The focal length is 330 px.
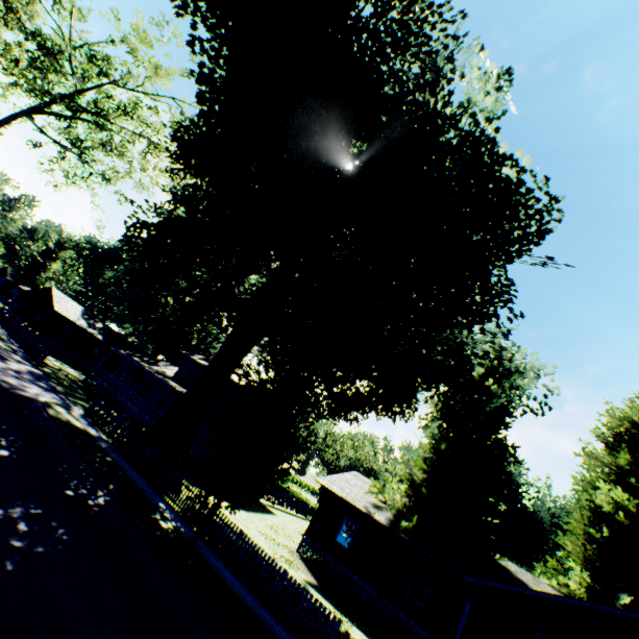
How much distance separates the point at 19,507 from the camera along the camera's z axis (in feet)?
28.0

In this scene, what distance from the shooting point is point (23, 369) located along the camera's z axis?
2297cm

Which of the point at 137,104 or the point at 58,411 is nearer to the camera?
the point at 58,411

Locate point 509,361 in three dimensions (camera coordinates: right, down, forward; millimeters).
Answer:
(11591, 2552, 20553)

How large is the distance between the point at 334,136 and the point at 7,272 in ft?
310

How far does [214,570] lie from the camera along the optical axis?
38.6 feet

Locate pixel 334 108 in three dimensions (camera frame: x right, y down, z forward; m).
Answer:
(0.64, -9.43, 15.06)

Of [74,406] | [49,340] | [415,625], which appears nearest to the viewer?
[415,625]

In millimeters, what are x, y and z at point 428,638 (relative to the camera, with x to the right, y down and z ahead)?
(5797, 16928, 17606)

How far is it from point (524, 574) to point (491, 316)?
18.1 meters

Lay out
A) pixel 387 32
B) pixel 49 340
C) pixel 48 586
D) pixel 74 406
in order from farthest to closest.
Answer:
pixel 49 340, pixel 74 406, pixel 387 32, pixel 48 586

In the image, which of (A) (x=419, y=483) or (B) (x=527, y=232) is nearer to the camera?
(B) (x=527, y=232)

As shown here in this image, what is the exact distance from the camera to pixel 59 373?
1211 inches

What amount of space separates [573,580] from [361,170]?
107 ft

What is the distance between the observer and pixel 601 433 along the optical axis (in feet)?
102

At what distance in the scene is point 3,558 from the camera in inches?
263

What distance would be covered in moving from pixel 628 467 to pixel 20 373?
45.0m

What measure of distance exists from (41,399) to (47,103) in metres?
19.7

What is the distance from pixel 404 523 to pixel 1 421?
20.7 m

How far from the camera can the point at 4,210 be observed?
7634 cm

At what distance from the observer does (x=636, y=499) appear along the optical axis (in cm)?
2402

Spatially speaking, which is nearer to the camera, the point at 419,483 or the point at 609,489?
the point at 419,483

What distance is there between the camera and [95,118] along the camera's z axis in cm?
2512
